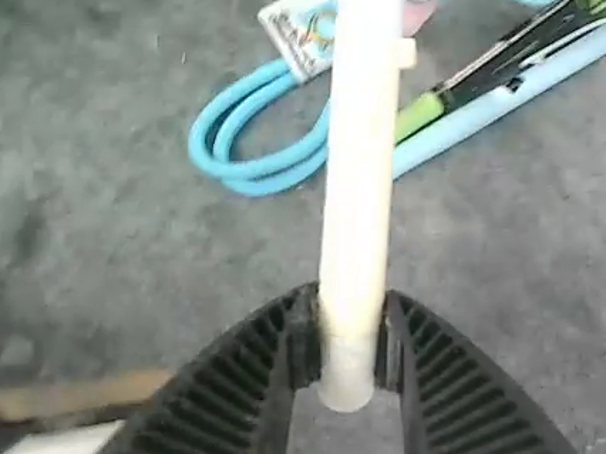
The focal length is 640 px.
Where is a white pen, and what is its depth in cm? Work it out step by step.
Pixel: (367, 78)
Endpoints: (329, 135), (393, 139)
Size in pixels = sqrt((393 - 329)**2 + (139 - 135)**2) = 64 px
True size ~ 1.2 cm
Distance from the camera = focal length * true size / size in pixels = 640 * 1.2 / 64 = 12.0 cm
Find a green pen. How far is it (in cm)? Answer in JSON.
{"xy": [524, 36], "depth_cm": 24.7}
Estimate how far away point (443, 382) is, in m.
0.104
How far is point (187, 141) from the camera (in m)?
0.227
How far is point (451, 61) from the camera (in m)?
0.249
